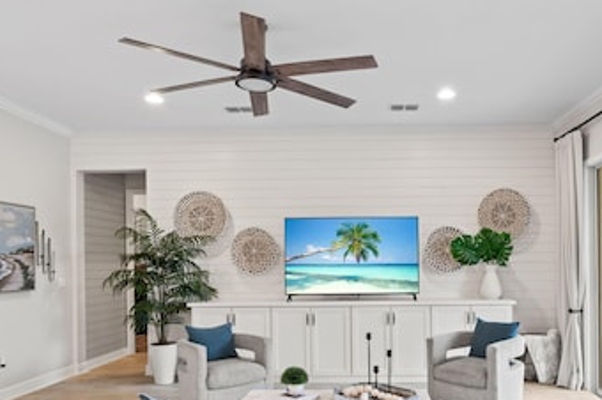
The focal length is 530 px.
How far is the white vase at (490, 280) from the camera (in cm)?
544.9
